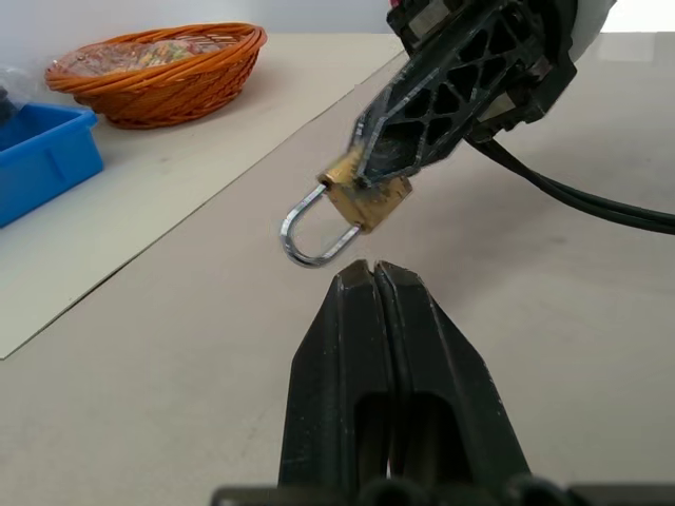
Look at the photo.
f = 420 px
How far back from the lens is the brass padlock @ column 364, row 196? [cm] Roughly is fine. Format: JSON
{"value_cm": 12}
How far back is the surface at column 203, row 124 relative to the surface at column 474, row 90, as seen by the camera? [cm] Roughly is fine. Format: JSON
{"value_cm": 37}
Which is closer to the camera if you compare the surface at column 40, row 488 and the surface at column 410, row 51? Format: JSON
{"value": "surface at column 410, row 51"}
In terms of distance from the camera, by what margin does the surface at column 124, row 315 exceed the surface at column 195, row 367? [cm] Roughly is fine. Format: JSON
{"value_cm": 4}
